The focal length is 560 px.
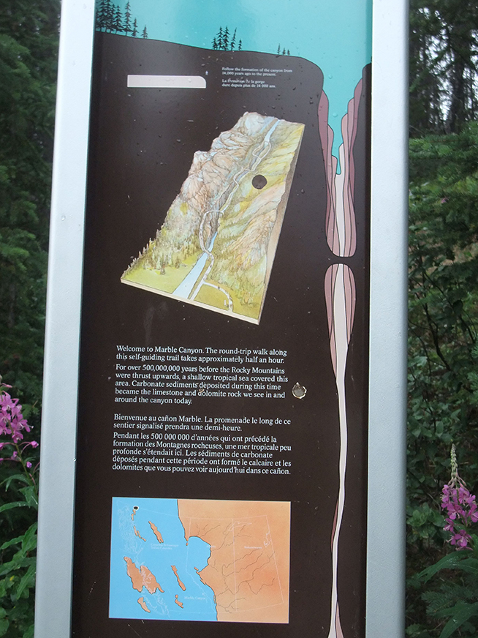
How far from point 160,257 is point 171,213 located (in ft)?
0.36

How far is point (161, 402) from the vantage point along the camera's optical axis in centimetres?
135

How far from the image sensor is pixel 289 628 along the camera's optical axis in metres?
1.31

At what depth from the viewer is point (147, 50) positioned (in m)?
1.39

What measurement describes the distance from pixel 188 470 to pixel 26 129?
308 centimetres

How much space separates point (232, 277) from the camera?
53.4 inches

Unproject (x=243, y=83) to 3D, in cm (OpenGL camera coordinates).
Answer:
(1, 58, -139)

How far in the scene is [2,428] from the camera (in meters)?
2.17

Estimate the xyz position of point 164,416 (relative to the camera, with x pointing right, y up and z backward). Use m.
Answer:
(-0.18, -0.23, -1.35)

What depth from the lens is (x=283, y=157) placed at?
137 centimetres

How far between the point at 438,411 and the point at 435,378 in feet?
1.24

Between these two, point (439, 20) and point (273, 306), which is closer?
point (273, 306)

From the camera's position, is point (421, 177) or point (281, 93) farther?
point (421, 177)

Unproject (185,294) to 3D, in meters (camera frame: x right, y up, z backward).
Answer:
(-0.13, 0.06, -1.36)

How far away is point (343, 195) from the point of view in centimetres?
136

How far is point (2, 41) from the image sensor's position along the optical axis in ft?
10.1

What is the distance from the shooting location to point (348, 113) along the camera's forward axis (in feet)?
4.48

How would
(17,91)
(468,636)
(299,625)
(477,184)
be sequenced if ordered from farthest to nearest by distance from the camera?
(17,91) > (477,184) > (468,636) > (299,625)

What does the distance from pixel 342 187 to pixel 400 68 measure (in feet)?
1.03

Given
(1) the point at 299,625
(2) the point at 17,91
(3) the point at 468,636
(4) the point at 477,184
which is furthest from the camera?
(2) the point at 17,91

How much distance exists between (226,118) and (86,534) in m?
1.05

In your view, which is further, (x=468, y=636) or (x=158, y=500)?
(x=468, y=636)

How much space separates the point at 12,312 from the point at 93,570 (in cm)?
265
